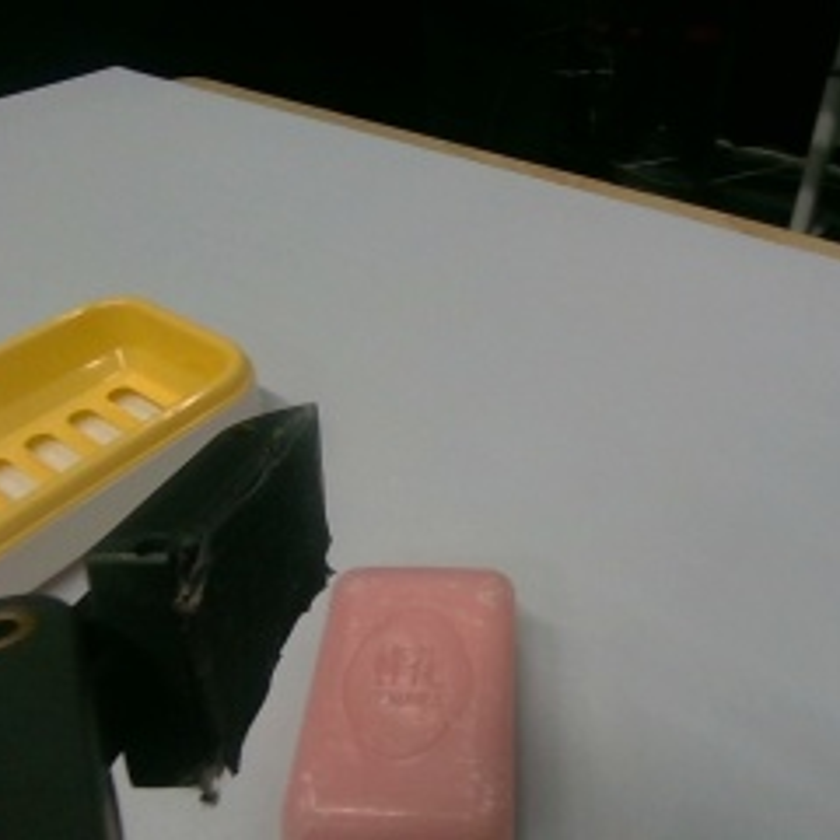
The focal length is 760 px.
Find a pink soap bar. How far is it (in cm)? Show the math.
Pixel: (404, 701)
Opposite edges: (309, 703), (516, 703)
Span in the image = 516 - 309 = 207 px
Actual span: about 5.1 cm
Distance = focal length * actual span / span in the image = 760 * 5.1 / 207 = 18.7 cm
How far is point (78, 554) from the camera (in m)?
0.240
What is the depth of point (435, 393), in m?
0.328
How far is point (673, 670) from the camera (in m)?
0.228
